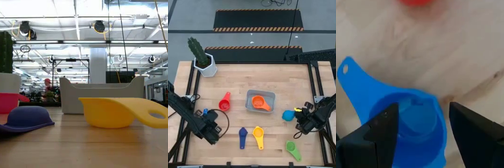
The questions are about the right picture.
Up or down, and how much, to bring the fingers in line with the blue cup @ (412, 122) in the wrist camera picture? Give it in mm.
It's 50 mm down.

How much does the wrist need to advance for the fingertips to be even with the blue cup @ (412, 122)? Give it in mm.
59 mm ahead.

Where does the blue cup @ (412, 122) sit laterally compared with the fingertips? Give it in mm.
From here, 6 mm to the left.

